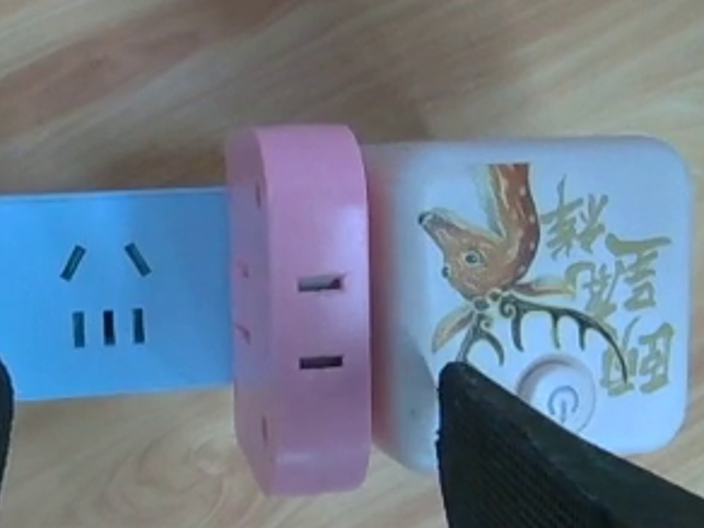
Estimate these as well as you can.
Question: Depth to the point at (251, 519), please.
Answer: roughly 23.9 cm

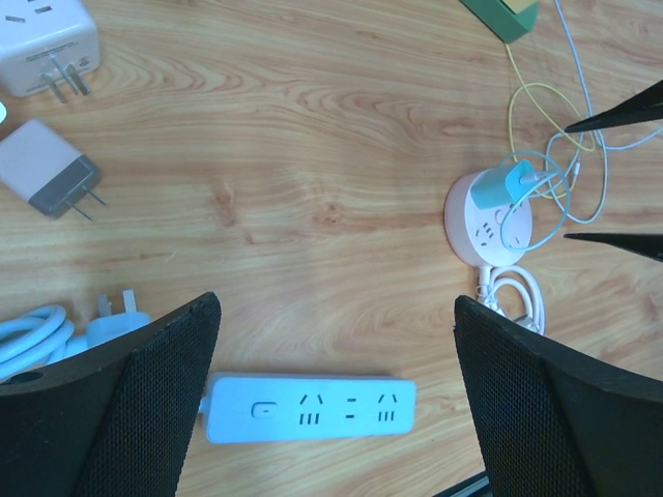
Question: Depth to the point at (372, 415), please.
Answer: roughly 32.2 cm

